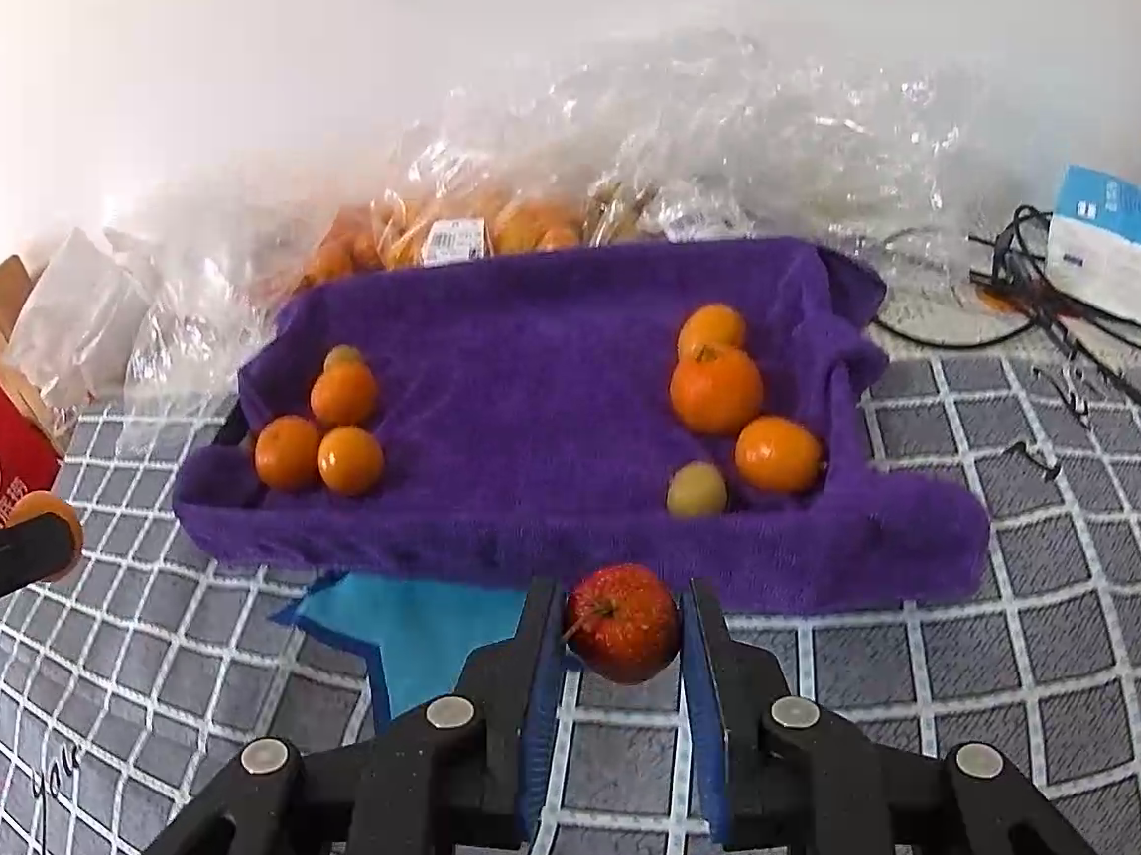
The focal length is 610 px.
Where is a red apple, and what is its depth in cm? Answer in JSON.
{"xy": [622, 628], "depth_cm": 10.8}
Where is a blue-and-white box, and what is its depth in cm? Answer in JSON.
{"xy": [1102, 257], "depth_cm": 29.7}
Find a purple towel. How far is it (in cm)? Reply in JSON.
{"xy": [529, 431], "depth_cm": 30.3}
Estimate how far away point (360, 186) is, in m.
0.506
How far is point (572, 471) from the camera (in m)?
0.281
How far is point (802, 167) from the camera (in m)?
0.384
